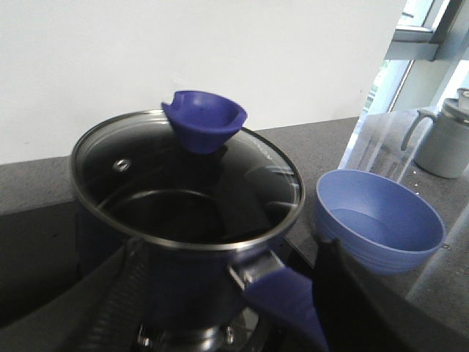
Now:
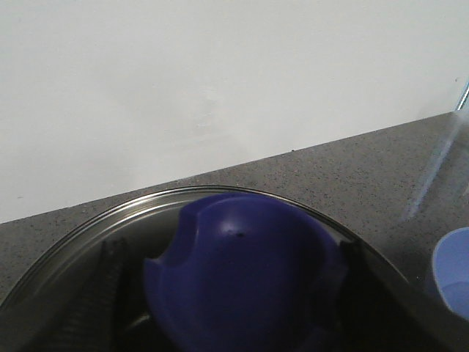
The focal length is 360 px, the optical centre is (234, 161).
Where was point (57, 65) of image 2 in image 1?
[70, 43]
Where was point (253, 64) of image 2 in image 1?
[207, 60]
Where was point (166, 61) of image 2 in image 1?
[145, 50]
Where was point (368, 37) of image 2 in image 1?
[291, 50]
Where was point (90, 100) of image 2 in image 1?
[89, 72]
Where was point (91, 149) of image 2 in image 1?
[85, 110]
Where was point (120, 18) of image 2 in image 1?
[116, 16]
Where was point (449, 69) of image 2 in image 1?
[354, 81]
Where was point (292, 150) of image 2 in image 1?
hidden
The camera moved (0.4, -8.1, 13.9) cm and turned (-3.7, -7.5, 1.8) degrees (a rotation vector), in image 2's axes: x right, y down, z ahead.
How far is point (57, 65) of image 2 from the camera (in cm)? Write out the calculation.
Same point in image 1: (70, 43)
Lens distortion: small
With the camera's turn undone = (70, 43) rotated by (3.7, 7.5, -1.8) degrees = (117, 28)
Shift in x = 117 - 57 = 60 px
Pixels from centre = 117 - 234 = -117 px
Depth = (focal length * move right - pixels from centre * move ahead) / shift = (360 * 0.4 - (-117) * 13.9) / 60 = (144 - (-1626.3)) / 60 = 1770.3 / 60 = 29.5 cm
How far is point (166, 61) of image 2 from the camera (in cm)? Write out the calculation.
Same point in image 1: (145, 50)
Lens distortion: small
With the camera's turn undone = (145, 50) rotated by (3.7, 7.5, -1.8) degrees = (189, 29)
Shift in y = 29 - 61 = -32 px
Pixels from centre = 29 - 161 = -132 px
Depth = (focal length * move down - pixels from centre * move ahead) / shift = (360 * (-8.1) - (-132) * 13.9) / (-32) = (-2916 - (-1834.8)) / (-32) = -1081.2 / (-32) = 33.8 cm
